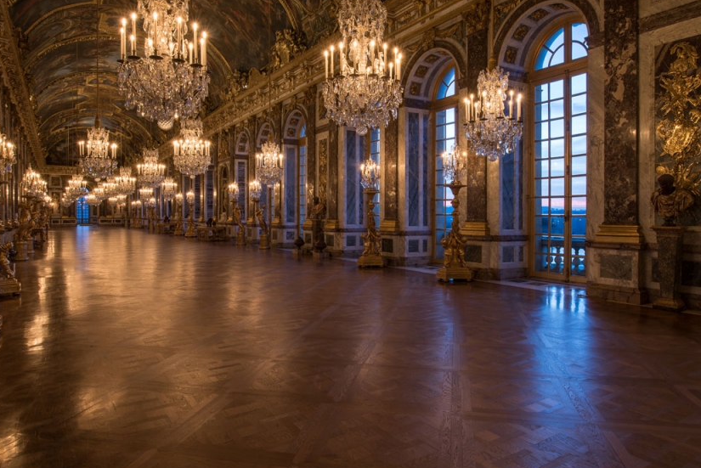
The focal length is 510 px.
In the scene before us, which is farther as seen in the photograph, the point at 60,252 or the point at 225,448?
the point at 60,252

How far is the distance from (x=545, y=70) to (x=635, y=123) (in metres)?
2.70

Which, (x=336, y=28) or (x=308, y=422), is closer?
(x=308, y=422)

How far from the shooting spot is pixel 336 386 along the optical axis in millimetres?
3524

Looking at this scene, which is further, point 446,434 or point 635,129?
point 635,129

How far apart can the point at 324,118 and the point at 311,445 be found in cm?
1314

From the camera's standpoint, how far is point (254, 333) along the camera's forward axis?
5068mm

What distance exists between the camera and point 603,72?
7.26m

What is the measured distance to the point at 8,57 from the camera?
1457 cm

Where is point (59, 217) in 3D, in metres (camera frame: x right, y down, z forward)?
(-28.70, -1.67, 50.14)

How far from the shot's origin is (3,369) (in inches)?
155

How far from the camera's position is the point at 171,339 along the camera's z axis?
4.81 metres

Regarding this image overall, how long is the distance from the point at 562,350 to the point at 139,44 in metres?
20.4

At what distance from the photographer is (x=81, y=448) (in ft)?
8.58

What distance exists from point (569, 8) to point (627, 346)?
19.9ft

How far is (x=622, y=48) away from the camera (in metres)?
6.96

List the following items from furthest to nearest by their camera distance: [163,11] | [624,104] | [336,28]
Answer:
[336,28] > [624,104] > [163,11]

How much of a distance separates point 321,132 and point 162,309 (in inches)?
388

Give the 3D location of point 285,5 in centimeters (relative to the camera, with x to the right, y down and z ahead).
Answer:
(-207, -725, 1571)

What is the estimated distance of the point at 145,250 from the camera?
16.0 meters

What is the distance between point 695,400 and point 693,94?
4633mm

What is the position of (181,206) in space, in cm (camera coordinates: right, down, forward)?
(-998, -165, 2997)

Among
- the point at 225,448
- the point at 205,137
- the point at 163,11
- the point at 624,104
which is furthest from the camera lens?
the point at 205,137
